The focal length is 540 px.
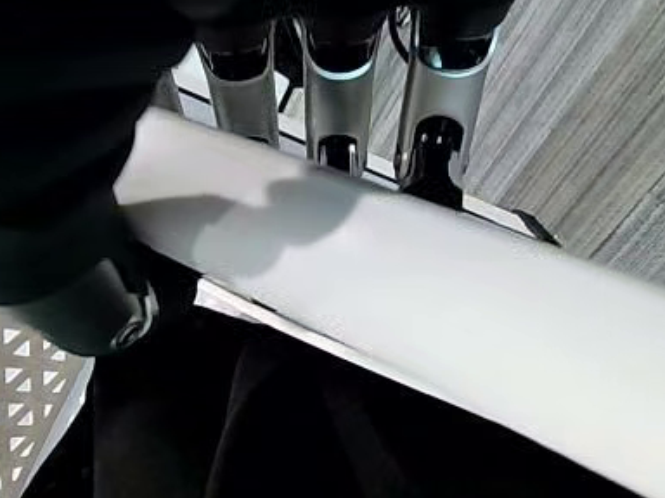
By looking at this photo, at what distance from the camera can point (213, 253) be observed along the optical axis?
0.320ft

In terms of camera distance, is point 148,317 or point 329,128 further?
point 329,128

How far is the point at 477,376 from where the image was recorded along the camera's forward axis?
3.37 inches

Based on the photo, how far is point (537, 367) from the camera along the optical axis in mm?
83

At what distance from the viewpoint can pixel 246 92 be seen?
12.0 cm

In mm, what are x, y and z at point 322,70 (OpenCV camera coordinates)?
(-2, -40, 124)

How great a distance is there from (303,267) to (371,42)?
53 mm

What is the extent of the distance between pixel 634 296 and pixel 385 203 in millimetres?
41

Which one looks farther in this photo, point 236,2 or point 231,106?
point 231,106

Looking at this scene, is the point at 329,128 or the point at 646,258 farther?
the point at 646,258

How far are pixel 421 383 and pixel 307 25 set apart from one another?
71 millimetres

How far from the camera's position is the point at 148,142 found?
0.104 meters

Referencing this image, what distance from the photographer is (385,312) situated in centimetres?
9.0

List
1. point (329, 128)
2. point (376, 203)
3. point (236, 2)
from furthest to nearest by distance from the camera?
point (329, 128) → point (376, 203) → point (236, 2)

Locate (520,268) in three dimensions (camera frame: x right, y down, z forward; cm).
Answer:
(3.0, 0.3, 9.1)

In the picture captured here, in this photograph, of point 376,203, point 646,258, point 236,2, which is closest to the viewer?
point 236,2

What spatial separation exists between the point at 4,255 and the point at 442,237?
2.58 inches

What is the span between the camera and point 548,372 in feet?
0.273

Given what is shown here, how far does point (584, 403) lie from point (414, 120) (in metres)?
0.074

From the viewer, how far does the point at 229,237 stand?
3.80 inches

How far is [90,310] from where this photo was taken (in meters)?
0.078

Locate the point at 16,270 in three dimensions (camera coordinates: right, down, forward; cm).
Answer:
(-3.8, 0.3, 6.2)

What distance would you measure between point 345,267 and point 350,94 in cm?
6.1
